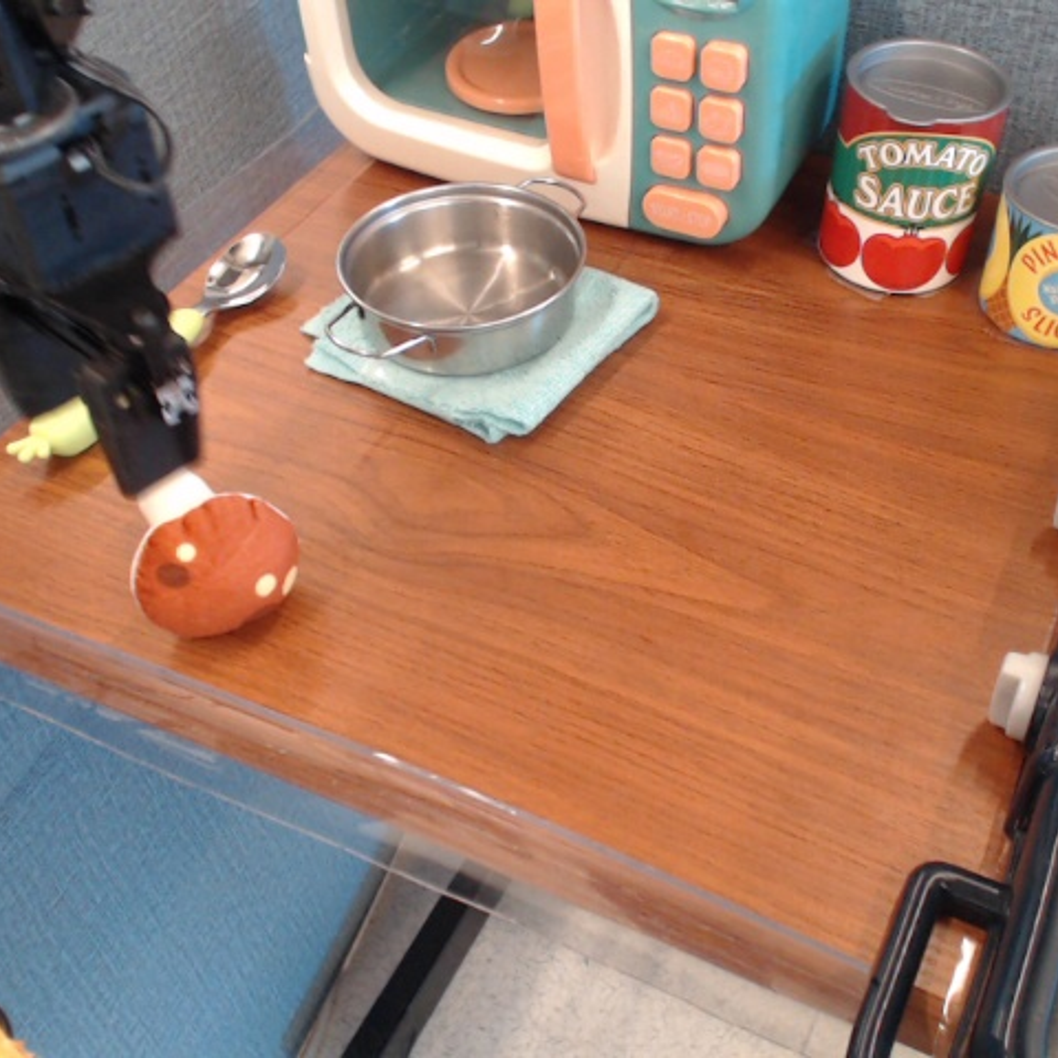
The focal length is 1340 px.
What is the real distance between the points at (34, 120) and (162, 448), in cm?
10.0
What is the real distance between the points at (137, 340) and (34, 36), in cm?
7.6
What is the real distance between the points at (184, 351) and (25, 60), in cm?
8.2
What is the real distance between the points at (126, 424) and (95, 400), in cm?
1.0
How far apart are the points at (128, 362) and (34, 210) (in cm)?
4.4
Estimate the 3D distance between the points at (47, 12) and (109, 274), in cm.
6.8
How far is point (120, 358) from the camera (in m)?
0.36
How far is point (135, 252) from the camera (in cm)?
37.1
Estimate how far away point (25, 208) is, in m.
0.34
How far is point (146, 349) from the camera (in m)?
0.35
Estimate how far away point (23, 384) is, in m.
0.41
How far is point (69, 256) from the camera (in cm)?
36.0
